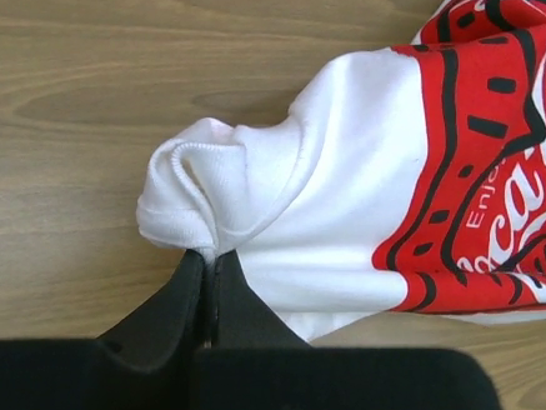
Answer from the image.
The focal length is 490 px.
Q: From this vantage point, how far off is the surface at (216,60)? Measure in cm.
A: approx. 28.7 cm
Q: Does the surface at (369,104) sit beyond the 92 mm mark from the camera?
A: yes
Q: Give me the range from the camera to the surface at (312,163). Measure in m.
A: approx. 0.172 m
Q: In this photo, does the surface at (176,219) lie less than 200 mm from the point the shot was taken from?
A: yes
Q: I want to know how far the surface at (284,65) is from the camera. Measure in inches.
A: approx. 11.9 in
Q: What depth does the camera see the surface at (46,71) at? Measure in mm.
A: approx. 253 mm
